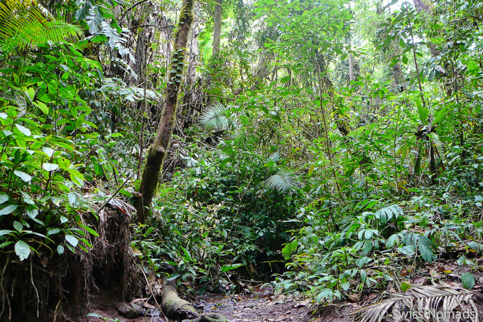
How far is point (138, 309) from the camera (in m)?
3.373
